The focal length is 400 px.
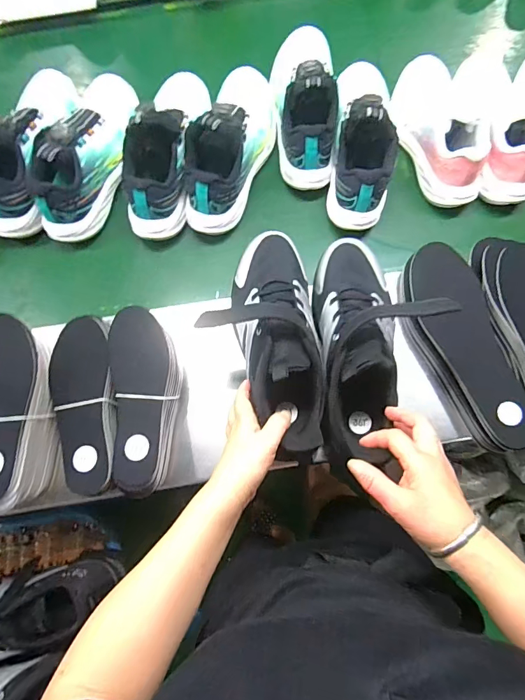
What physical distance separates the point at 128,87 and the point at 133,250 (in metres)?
0.250

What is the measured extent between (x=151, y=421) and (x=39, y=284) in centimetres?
30.4

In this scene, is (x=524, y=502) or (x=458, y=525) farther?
(x=524, y=502)

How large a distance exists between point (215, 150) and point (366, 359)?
36.2cm

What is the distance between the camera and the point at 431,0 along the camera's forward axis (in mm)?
710

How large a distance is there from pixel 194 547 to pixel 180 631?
2.51 inches

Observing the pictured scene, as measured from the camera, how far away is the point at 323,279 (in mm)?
508

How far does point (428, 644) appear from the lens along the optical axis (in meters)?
0.225

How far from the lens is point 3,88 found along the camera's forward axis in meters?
0.712

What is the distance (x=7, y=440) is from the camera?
0.447 m

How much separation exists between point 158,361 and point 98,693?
0.307m

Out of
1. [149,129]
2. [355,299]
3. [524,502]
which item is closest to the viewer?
[355,299]

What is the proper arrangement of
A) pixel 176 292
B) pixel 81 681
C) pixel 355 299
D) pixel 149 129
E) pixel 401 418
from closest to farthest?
1. pixel 81 681
2. pixel 401 418
3. pixel 355 299
4. pixel 149 129
5. pixel 176 292

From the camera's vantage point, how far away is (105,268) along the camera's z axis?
60.9 cm

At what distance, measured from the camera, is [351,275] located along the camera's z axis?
500 mm

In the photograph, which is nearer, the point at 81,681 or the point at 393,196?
the point at 81,681

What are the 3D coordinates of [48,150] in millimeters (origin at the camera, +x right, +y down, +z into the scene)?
(-276, -256, 514)

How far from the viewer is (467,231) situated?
2.013 ft

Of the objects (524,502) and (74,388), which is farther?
(524,502)

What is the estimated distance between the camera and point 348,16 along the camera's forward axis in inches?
27.41

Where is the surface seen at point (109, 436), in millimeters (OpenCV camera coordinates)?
(-182, 103, 477)

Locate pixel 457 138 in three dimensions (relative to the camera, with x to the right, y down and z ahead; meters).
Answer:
(0.276, -0.300, 0.565)

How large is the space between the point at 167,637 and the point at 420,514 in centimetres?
22.6
